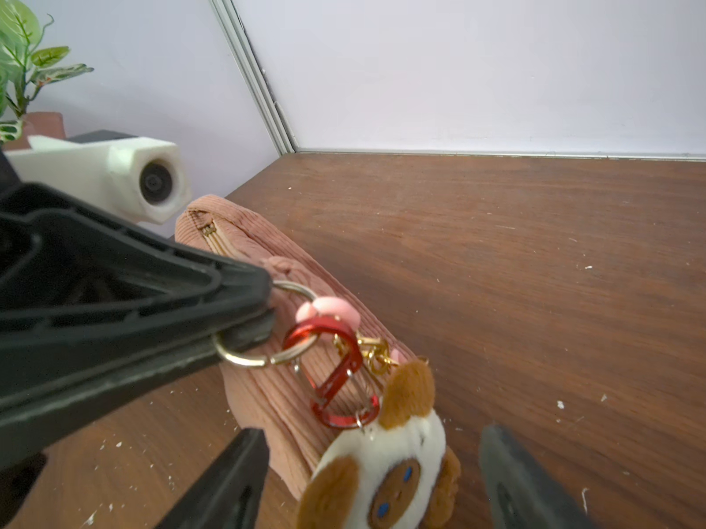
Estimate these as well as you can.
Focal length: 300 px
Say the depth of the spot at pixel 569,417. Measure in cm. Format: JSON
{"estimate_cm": 18.9}
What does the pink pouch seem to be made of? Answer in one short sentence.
It seems to be made of ribbed fabric.
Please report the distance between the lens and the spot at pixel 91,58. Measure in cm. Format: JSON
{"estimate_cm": 51.5}
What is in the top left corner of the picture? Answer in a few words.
a green leafy plant
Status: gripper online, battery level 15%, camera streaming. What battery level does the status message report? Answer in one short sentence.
The battery level is 15%.
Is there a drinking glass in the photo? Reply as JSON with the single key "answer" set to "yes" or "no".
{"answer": "no"}
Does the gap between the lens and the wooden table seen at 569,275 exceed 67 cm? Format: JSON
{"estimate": false}
